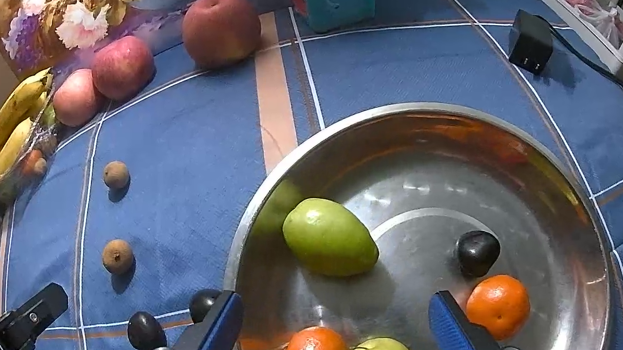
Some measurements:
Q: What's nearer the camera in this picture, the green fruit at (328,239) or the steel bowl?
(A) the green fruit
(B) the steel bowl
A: A
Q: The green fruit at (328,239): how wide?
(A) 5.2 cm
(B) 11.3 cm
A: A
